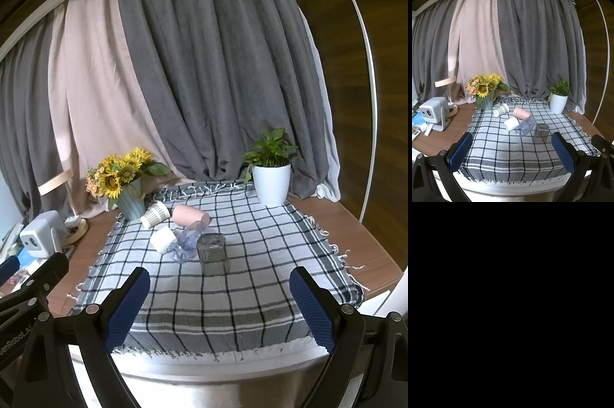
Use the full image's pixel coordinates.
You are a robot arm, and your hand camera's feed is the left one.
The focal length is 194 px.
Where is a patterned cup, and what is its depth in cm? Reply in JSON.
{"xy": [154, 214], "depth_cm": 66.3}
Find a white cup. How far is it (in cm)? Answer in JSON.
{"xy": [163, 240], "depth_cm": 52.0}
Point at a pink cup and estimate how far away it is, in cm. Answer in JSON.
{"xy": [190, 215], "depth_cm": 60.7}
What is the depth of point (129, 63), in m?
0.562
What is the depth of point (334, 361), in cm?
4.2
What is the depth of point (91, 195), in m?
0.870
